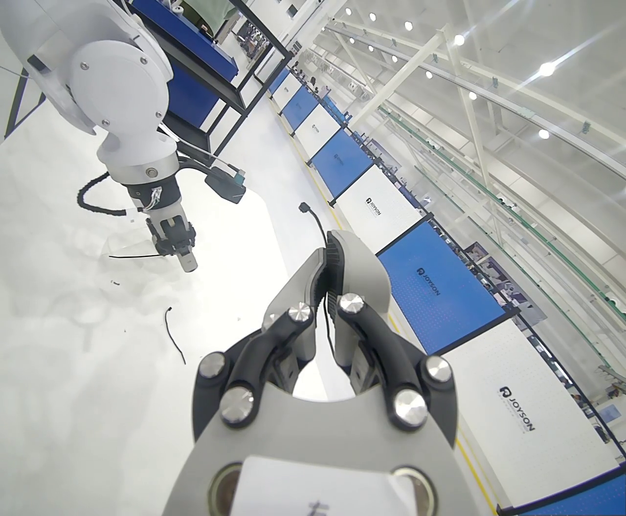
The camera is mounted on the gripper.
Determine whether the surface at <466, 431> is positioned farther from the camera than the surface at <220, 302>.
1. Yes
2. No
1
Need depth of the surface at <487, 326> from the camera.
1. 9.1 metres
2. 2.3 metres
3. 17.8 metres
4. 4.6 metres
2
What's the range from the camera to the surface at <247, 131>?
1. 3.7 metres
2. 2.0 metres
1
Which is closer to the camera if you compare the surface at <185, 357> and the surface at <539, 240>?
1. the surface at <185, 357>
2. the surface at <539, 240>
1
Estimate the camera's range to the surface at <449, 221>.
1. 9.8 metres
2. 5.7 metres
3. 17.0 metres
2
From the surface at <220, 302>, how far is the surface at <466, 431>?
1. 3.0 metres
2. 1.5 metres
1
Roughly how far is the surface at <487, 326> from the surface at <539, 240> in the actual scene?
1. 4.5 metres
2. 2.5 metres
1
